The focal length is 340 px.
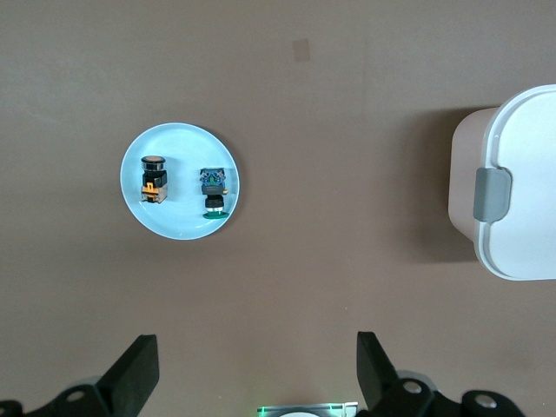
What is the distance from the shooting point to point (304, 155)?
0.531 metres

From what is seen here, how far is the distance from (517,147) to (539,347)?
1.509ft

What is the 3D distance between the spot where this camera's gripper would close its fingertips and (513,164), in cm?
37.1

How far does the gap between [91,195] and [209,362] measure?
36.6 centimetres

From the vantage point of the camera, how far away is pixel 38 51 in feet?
1.608

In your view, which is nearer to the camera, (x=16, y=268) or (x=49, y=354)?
(x=16, y=268)

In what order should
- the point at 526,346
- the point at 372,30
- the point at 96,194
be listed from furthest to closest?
1. the point at 526,346
2. the point at 96,194
3. the point at 372,30

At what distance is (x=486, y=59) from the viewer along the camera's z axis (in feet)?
1.624

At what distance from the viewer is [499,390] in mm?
647

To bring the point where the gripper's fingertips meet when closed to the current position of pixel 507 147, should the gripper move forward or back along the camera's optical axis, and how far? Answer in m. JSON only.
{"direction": "forward", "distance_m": 0.214}

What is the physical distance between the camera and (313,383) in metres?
0.641

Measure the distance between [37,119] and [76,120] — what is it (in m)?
0.060

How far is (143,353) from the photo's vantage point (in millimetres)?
135

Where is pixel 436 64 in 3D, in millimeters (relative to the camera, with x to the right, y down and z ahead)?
(232, -219, 497)

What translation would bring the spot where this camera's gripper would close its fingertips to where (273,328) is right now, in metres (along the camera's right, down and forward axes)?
(-0.003, 0.149, 0.445)

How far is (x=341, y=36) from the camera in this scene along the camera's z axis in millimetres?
486

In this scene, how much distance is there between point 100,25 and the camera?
0.481 meters

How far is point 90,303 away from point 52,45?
1.380ft

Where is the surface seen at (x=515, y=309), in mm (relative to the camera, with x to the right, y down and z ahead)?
(424, 176, 602)

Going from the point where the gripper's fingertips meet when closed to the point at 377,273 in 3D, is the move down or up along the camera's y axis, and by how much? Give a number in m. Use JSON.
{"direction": "down", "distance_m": 0.043}

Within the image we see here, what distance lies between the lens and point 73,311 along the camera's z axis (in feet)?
1.967

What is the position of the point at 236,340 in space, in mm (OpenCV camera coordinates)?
(-81, 234, 615)

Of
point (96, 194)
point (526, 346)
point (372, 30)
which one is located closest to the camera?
point (372, 30)

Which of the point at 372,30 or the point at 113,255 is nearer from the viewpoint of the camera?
the point at 372,30

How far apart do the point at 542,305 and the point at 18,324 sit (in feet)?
3.105

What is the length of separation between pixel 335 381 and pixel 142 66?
64.0cm

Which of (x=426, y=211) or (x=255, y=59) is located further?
(x=426, y=211)
